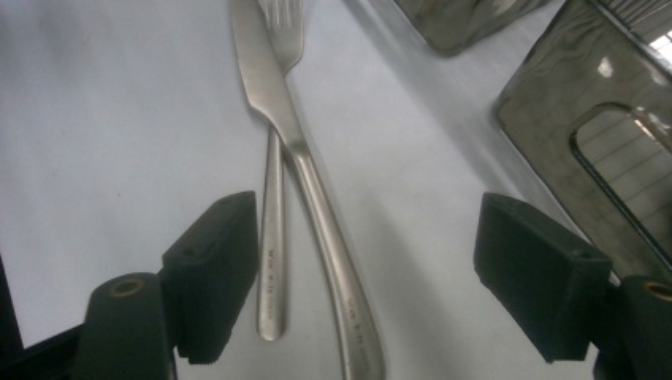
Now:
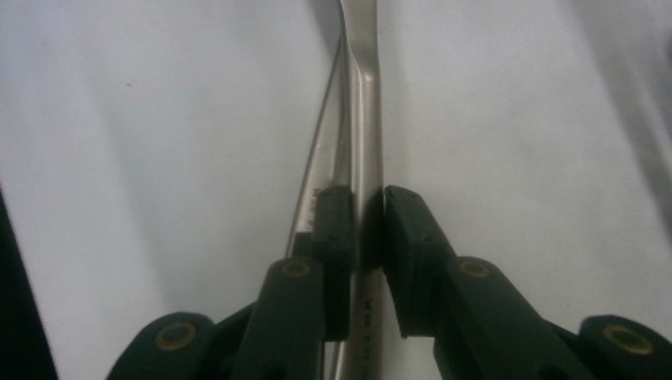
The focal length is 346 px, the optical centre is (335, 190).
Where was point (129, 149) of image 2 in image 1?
[118, 243]
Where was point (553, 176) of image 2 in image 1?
[437, 212]
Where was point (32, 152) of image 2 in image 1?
[38, 258]
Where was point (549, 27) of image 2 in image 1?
[411, 115]
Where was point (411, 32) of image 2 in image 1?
[320, 131]
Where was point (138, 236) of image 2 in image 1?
hidden
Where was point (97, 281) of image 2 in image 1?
hidden
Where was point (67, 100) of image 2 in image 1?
[69, 213]
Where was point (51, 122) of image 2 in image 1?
[55, 232]
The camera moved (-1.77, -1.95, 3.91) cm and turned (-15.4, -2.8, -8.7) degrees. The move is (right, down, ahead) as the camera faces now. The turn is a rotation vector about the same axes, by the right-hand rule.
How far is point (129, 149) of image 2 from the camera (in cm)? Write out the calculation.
Same point in image 1: (118, 243)
Lens distortion: small
With the camera's turn undone = (118, 243) rotated by (15.4, 2.8, 8.7) degrees = (141, 118)
Shift in y = 118 - 149 = -31 px
Pixels from centre = 118 - 190 = -72 px
Depth = (focal length * move down - pixels from centre * move ahead) / shift = (346 * (-1.95) - (-72) * 3.91) / (-31) = (-674.7 - (-281.52)) / (-31) = -393.18 / (-31) = 12.7 cm
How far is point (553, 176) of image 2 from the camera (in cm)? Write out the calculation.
Same point in image 1: (437, 212)
Lens distortion: small
With the camera's turn undone = (437, 212) rotated by (15.4, 2.8, 8.7) degrees = (460, 135)
Shift in x = 460 - 553 = -93 px
Pixels from centre = 460 - 335 = 125 px
Depth = (focal length * move right - pixels from centre * move ahead) / shift = (346 * (-1.77) - 125 * 3.91) / (-93) = (-612.42 - 488.75) / (-93) = -1101.17 / (-93) = 11.8 cm
